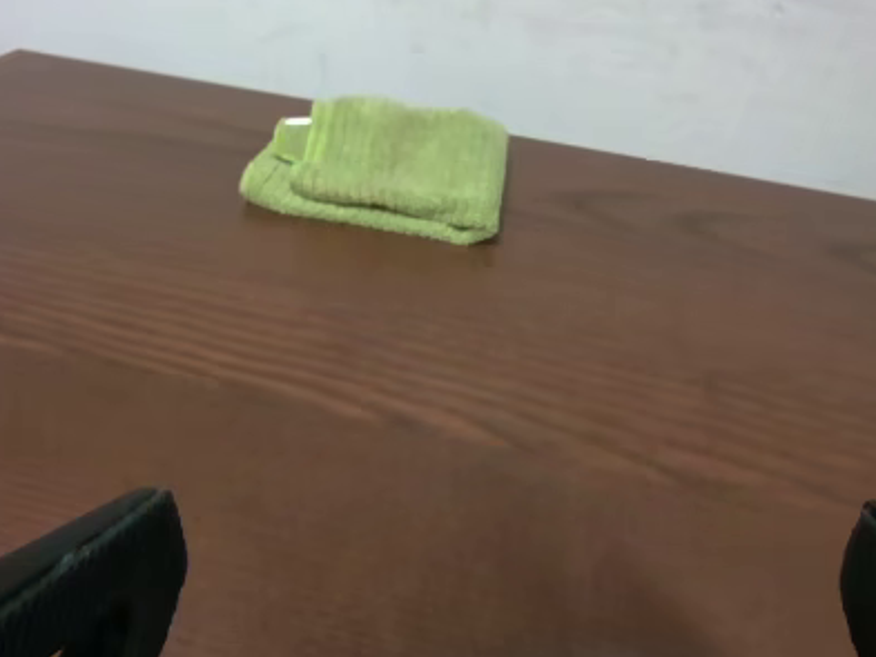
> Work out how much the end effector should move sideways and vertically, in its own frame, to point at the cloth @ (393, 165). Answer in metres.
left 0.078 m, down 0.074 m
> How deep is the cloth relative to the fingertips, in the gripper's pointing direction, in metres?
0.394 m
